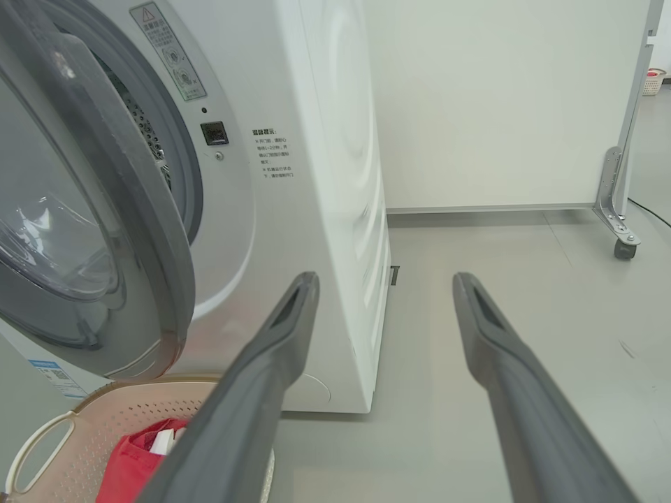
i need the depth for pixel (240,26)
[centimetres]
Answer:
approximately 27.0 centimetres
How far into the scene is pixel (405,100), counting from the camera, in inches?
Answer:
approximately 31.7 inches
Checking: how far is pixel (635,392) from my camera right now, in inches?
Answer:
approximately 18.5 inches
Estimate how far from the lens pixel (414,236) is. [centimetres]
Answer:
approximately 97.9 centimetres
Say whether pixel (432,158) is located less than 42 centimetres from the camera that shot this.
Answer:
nope
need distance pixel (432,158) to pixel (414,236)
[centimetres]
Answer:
approximately 22.4 centimetres
